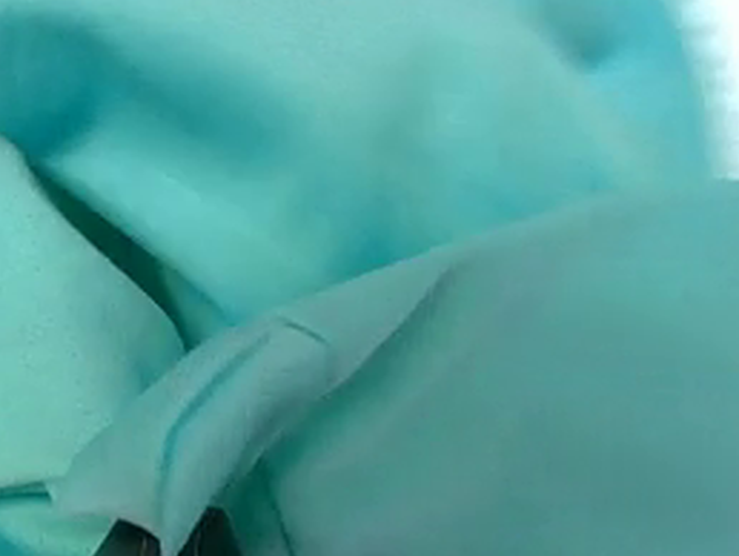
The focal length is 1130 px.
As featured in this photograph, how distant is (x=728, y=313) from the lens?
24.1 cm

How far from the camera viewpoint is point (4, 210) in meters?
0.174

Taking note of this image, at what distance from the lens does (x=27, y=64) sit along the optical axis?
18.8 centimetres

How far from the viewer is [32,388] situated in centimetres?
16.3

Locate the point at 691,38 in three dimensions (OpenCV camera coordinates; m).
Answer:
(0.065, -0.048, 0.245)

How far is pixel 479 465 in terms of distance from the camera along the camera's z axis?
227 mm

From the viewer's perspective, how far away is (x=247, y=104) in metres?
0.192

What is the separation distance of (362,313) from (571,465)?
0.074m

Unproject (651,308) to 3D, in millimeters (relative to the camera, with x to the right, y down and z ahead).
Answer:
(56, 7, 237)

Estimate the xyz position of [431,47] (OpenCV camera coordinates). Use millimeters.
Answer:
(10, -39, 204)

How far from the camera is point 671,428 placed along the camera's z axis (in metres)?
0.240

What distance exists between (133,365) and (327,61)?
0.063 m

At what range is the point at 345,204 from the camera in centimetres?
20.1

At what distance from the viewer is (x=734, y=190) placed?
242mm
